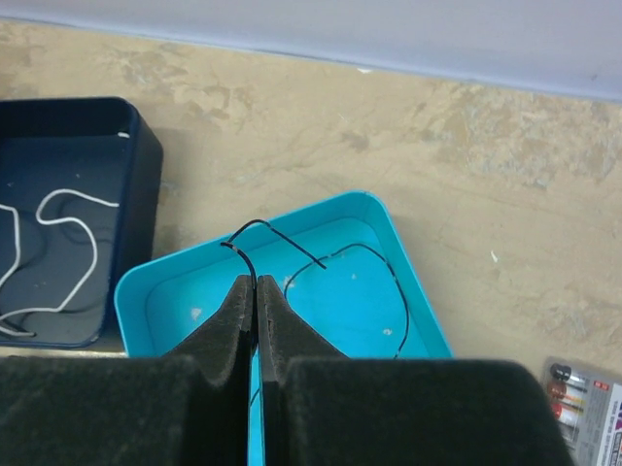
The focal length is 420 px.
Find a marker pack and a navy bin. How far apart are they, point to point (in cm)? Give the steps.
Marker pack: pixel (607, 415), depth ~ 25.5 cm
Navy bin: pixel (7, 150), depth ~ 38.0 cm
Gap in the image plane ~ 48.0 cm
Depth gap = 38.0 - 25.5 = 12.5 cm
Total distance = sqrt(gap in the image plane**2 + depth gap**2) = sqrt(48.0**2 + 12.5**2) = 49.6 cm
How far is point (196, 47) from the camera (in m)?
0.390
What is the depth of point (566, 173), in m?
0.315
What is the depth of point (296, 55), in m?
0.374
